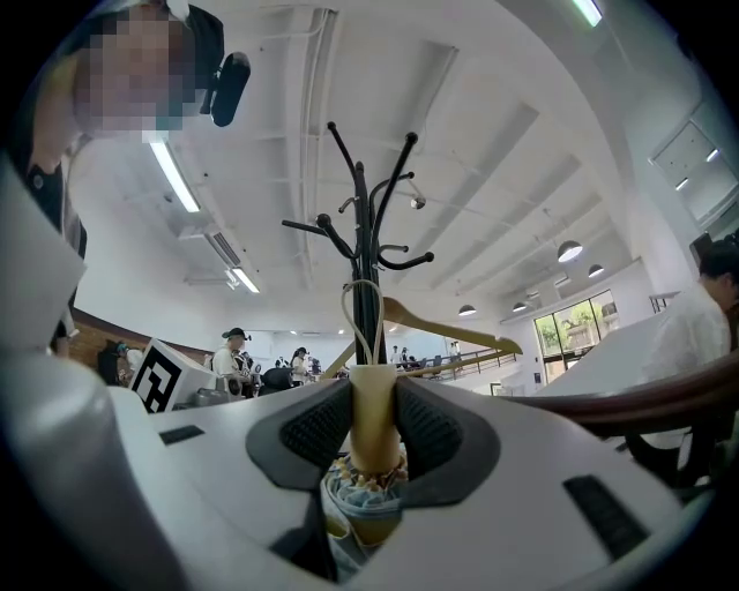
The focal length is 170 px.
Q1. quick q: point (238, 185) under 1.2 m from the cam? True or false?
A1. False.

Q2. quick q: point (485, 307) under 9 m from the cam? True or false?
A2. True.

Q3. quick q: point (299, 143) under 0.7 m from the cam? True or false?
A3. False.

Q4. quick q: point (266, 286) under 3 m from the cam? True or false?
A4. False.

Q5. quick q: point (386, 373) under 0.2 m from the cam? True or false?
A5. True.

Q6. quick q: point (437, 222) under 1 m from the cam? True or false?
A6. False.

